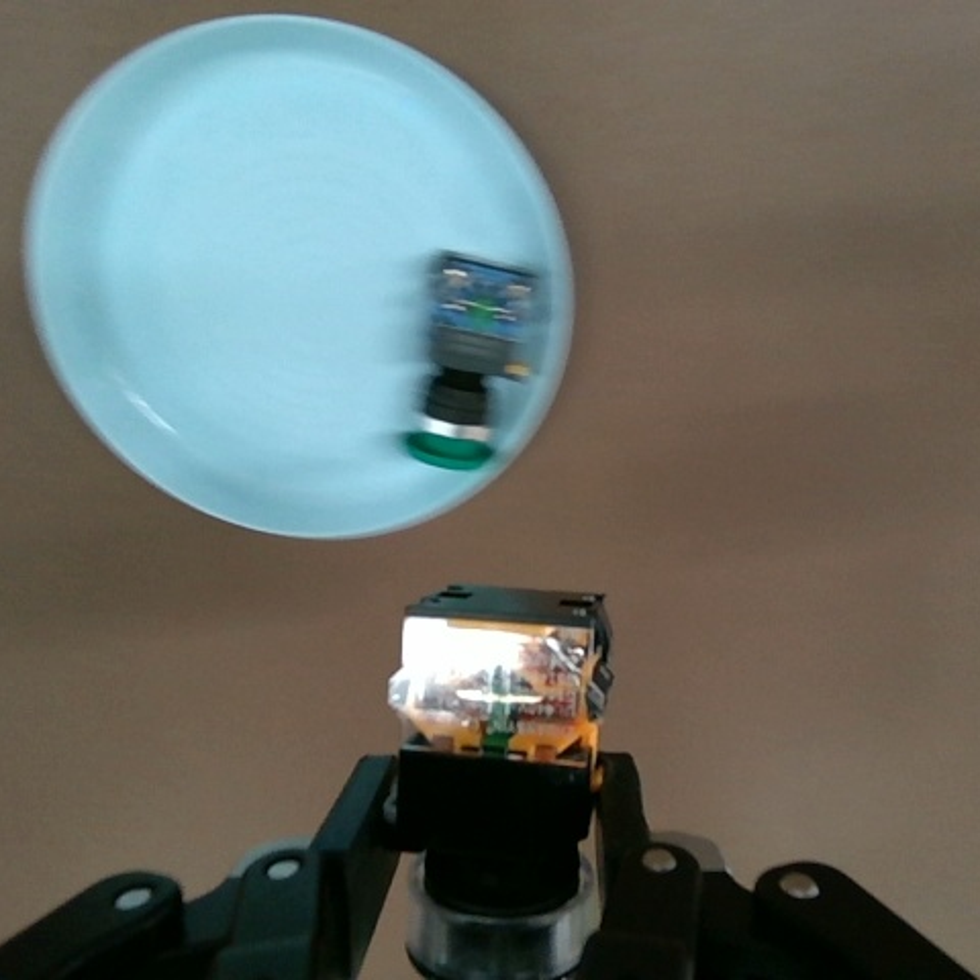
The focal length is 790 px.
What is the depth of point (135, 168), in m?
0.270
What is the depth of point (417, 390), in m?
0.318
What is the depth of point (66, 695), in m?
0.350
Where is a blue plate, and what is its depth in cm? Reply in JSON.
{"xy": [250, 192], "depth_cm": 28.0}
